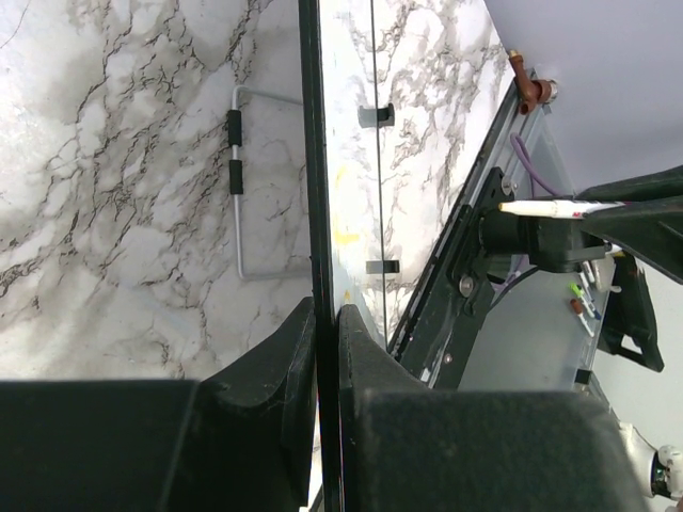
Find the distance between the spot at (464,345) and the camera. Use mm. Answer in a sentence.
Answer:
The distance from the camera to the spot at (464,345) is 554 mm.
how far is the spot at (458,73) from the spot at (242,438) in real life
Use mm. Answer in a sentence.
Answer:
In the real scene, the spot at (242,438) and the spot at (458,73) are separated by 587 mm, point to point.
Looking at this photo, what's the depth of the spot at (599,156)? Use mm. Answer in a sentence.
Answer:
The camera depth at the spot at (599,156) is 748 mm.
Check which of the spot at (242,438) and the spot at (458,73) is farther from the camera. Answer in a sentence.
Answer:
Between the spot at (242,438) and the spot at (458,73), the one lying at greater depth is the spot at (458,73).
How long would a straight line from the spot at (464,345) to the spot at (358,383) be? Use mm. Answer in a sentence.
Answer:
The spot at (464,345) and the spot at (358,383) sit about 509 mm from each other.
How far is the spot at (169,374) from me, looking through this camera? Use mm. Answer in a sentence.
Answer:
From the lens, the spot at (169,374) is about 295 mm away.
